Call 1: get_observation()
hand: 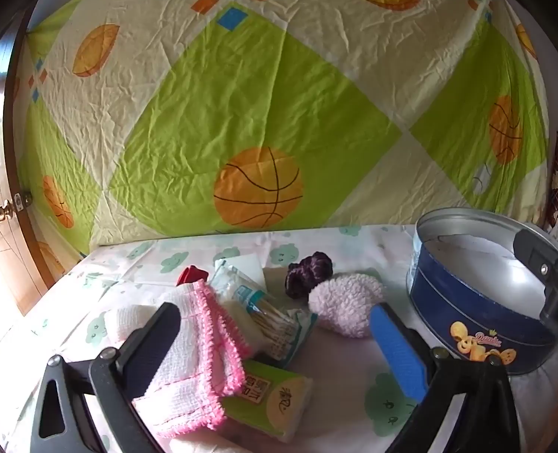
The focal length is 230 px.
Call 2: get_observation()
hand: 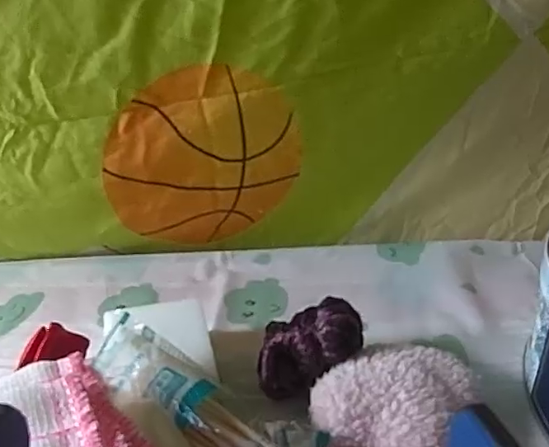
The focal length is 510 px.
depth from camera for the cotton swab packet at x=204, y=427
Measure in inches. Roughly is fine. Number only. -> 7
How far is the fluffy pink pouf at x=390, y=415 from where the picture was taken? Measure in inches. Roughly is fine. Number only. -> 8
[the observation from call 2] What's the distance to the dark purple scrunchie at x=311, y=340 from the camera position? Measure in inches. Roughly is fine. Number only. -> 9
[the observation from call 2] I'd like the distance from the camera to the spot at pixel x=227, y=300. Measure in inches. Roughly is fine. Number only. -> 14
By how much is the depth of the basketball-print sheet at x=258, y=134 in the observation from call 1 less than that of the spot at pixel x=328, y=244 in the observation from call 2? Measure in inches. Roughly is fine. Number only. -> 4
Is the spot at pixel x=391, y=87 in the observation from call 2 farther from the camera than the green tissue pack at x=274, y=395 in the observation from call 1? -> yes
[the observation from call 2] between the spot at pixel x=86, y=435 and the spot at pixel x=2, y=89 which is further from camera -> spot at pixel x=2, y=89
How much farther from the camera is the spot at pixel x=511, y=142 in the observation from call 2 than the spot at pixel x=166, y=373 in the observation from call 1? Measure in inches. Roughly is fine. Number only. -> 11
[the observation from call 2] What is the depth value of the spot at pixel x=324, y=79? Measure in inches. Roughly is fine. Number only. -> 13
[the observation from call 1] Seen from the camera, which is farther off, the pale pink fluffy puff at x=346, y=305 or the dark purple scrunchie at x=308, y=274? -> dark purple scrunchie
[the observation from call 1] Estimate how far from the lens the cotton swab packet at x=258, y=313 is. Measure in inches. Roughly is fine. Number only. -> 7
